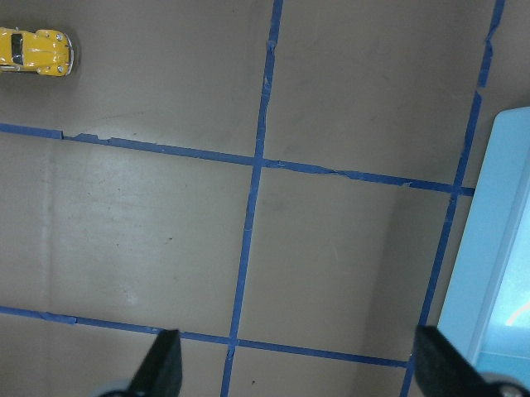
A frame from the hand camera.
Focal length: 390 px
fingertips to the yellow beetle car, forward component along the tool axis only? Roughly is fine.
27 cm forward.
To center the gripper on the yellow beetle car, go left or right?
Hmm, left.
